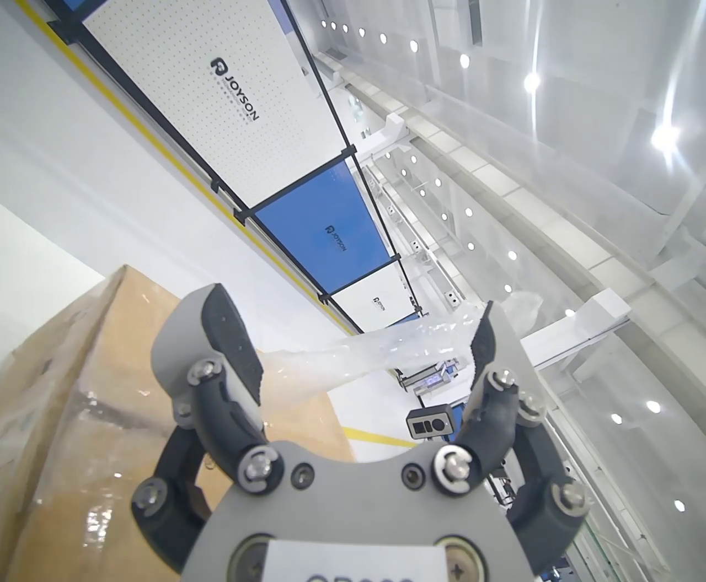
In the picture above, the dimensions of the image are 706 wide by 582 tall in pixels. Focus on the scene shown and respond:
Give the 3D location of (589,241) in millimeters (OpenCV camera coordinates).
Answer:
(5553, -1210, 6105)

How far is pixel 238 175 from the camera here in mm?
2056

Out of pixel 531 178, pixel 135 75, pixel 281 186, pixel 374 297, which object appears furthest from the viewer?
pixel 531 178

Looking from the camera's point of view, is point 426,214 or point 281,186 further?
point 426,214

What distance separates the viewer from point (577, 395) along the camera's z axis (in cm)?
700.4

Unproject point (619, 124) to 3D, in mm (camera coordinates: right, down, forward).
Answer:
(5051, -3256, 4604)

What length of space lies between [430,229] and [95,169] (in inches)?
368.93

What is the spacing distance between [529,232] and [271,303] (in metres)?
7.621

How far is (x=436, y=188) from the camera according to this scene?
9318mm

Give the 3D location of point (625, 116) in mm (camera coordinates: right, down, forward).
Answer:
(5030, -3325, 4424)

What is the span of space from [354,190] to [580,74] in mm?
6024

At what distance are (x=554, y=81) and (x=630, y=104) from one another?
5.507 feet

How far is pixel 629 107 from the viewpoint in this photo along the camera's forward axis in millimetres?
4282

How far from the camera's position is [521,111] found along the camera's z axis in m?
6.253

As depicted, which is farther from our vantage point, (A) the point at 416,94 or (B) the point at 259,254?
(A) the point at 416,94

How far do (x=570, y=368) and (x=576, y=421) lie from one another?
141.6cm

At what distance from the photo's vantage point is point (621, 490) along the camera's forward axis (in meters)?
5.811

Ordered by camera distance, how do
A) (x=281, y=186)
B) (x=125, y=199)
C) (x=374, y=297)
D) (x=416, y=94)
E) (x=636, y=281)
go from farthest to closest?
(x=416, y=94) > (x=636, y=281) > (x=374, y=297) > (x=281, y=186) > (x=125, y=199)

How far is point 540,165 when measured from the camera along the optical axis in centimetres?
656.4

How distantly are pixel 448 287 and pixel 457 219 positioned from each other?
2.475 meters

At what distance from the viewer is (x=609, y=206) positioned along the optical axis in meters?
5.546

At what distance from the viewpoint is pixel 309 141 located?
2.026m
